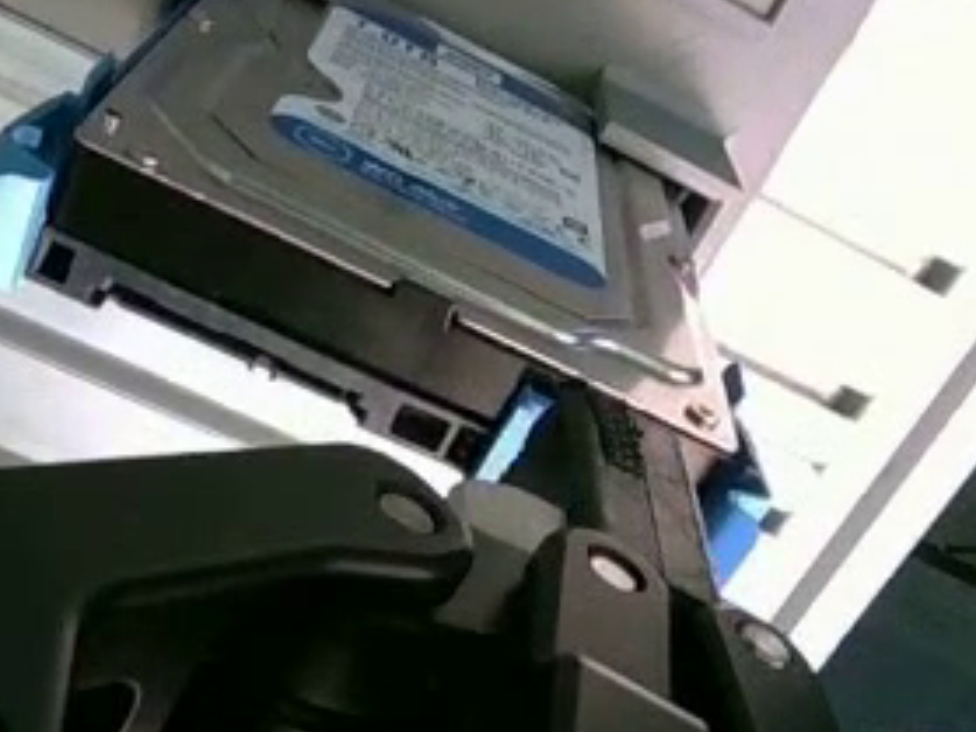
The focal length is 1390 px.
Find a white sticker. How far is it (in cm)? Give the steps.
Location: (439, 124)
Opposite edges: (313, 61), (600, 205)
Span in pixels = sqrt((600 - 313)^2 + (205 - 61)^2) = 321 px
True span: about 5.7 cm
Distance from the camera = focal length * true span / span in pixels = 1390 * 5.7 / 321 = 24.7 cm
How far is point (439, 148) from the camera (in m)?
0.235
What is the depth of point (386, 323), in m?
0.190
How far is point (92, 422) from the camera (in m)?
0.372
